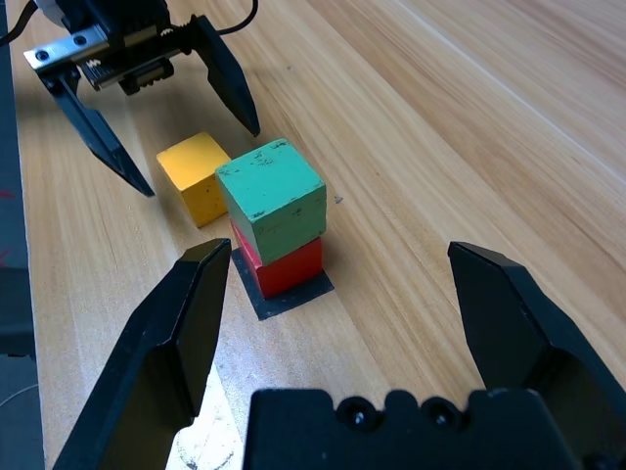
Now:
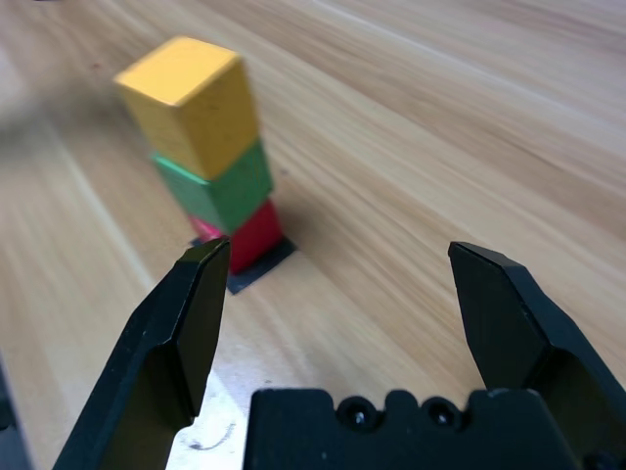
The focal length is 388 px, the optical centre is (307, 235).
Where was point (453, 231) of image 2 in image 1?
hidden
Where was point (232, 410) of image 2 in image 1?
[233, 440]
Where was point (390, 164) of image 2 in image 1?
[447, 220]
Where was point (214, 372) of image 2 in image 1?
[223, 395]
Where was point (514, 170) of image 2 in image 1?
[578, 262]
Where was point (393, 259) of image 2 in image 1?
[426, 327]
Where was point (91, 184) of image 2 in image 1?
[148, 163]
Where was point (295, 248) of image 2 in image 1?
[331, 286]
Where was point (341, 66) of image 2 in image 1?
[422, 94]
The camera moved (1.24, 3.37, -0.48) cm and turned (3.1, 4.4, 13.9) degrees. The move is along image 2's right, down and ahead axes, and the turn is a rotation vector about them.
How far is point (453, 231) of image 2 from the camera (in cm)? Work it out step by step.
In image 1: hidden, so can't triangulate
Estimated depth: about 23.2 cm
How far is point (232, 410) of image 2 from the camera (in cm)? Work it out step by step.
In image 1: (233, 440)
Lens distortion: small
Without the rotation = (233, 440) rotated by (-3.1, -4.4, -13.9) degrees = (256, 487)
Parallax in y = 487 - 410 = 77 px
Pixels from centre = 487 - 235 = 252 px
Depth = (focal length * move down - pixels from centre * move ahead) / parallax = (388 * 3.37 - 252 * (-0.48)) / 77 = (1307.56 - (-120.96)) / 77 = 1428.52 / 77 = 18.6 cm
